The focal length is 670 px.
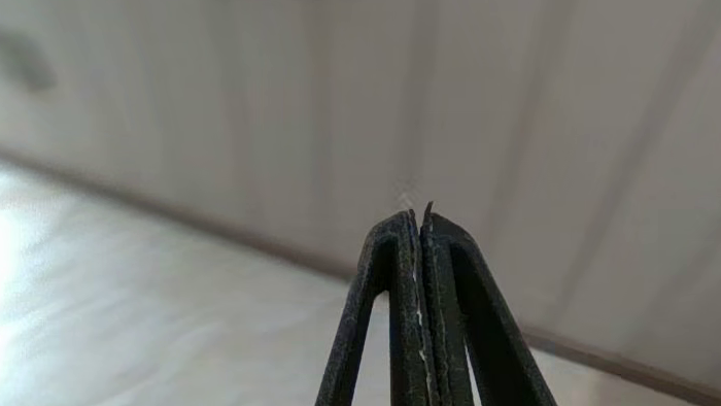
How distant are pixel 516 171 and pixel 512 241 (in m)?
0.137

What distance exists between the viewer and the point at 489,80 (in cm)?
75.0

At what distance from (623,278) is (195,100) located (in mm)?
637

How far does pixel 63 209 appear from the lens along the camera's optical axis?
1231mm

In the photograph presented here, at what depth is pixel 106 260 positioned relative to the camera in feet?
3.826

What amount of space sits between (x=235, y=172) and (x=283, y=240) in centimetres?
15.9

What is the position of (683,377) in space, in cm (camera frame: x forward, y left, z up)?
(100.9, -49.7, -26.9)

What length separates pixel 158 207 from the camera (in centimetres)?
121.2

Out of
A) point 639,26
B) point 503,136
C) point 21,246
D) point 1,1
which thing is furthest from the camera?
point 21,246

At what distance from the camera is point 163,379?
103.1 cm

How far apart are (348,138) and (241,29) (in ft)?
0.629

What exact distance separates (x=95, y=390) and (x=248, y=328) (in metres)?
0.256

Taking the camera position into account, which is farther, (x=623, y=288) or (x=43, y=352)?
(x=43, y=352)

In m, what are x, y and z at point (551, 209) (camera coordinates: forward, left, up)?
(0.856, -0.243, -0.010)

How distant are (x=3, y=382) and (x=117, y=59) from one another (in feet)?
1.768

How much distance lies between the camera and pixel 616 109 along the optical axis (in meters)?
0.717

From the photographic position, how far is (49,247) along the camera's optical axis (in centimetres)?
118.4

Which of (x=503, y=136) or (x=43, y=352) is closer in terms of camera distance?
(x=503, y=136)

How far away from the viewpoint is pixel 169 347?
1.065 m

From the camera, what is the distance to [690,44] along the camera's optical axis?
2.088 ft

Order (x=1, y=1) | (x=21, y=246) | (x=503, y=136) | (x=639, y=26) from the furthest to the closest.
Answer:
(x=21, y=246), (x=1, y=1), (x=503, y=136), (x=639, y=26)

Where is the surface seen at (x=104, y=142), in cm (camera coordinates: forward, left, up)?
(111.7, 42.4, 9.7)

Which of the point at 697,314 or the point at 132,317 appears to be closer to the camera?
the point at 697,314
